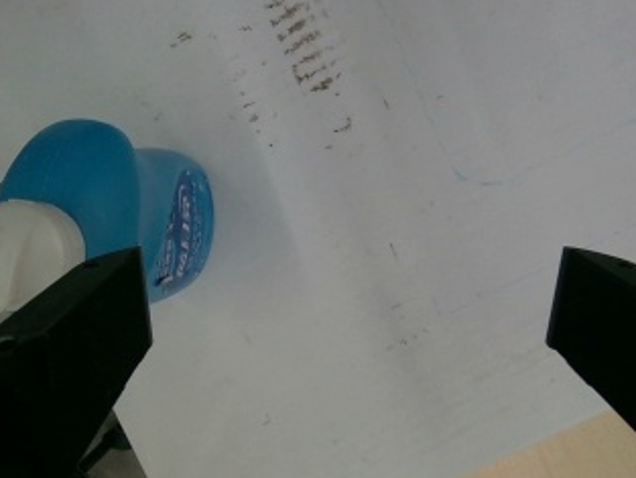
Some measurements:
Input: Which object has the greater depth, pixel x=159, y=153 or pixel x=72, y=261?
Output: Pixel x=159, y=153
Input: Tell me how far it is between pixel x=632, y=27 and pixel x=372, y=245. In m, please.
Output: 0.247 m
Input: How far away does pixel x=283, y=375 sit from the point where this was shot (m)?
Output: 0.326 m
Input: Pixel x=372, y=245 is further than pixel x=608, y=297 by how much (m)?
Output: 0.241 m
